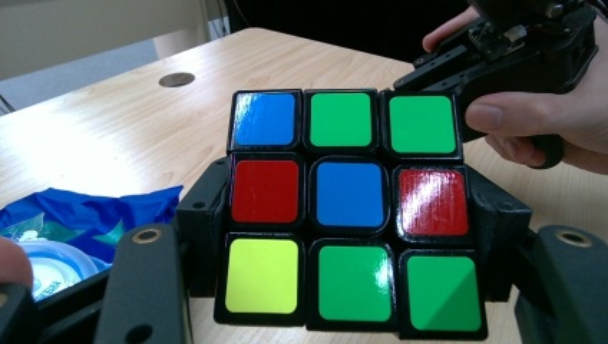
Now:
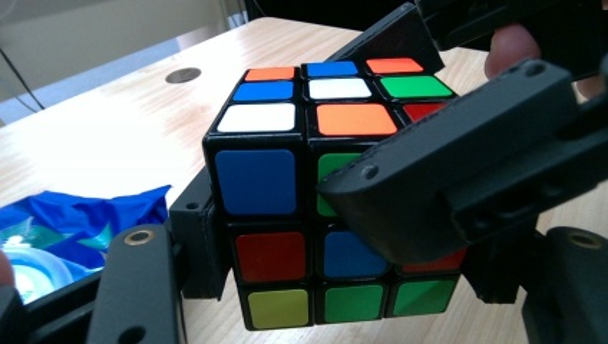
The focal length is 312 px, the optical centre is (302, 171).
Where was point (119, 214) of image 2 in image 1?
[134, 212]
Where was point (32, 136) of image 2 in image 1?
[20, 133]
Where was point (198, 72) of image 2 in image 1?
[192, 77]
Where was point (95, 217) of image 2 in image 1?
[106, 214]
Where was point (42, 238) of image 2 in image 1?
[57, 234]
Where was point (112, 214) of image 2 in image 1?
[127, 212]
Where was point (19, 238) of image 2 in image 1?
[34, 233]
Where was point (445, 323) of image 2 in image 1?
hidden
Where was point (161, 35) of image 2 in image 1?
[138, 34]
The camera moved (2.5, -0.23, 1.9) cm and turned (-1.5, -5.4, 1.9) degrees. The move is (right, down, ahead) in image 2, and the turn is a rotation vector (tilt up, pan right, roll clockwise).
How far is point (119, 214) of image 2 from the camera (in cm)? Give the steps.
Same point in image 1: (134, 212)
Lens distortion: small
With the camera's turn undone = (134, 212) rotated by (1.5, 5.4, -1.9) degrees = (172, 207)
Shift in x = 172 - 119 = 53 px
Pixels from centre = 172 - 302 = -130 px
Depth = (focal length × move right - pixels from centre × move ahead) / shift = (312 × 2.5 - (-130) × 1.9) / 53 = (780 - (-247)) / 53 = 1027 / 53 = 19.4 cm
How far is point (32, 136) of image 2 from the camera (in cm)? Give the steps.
Same point in image 1: (20, 133)
Lens distortion: small
With the camera's turn undone = (20, 133) rotated by (1.5, 5.4, -1.9) degrees = (68, 136)
Shift in x = 68 - 32 = 36 px
Pixels from centre = 68 - 302 = -234 px
Depth = (focal length × move right - pixels from centre × move ahead) / shift = (312 × 2.5 - (-234) × 1.9) / 36 = (780 - (-444.6)) / 36 = 1224.6 / 36 = 34.0 cm
